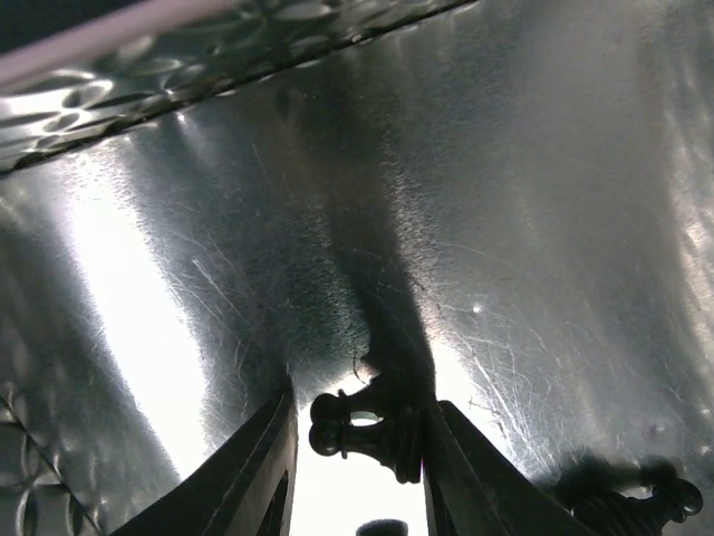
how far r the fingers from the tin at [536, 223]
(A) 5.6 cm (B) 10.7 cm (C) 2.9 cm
(A) 5.6 cm
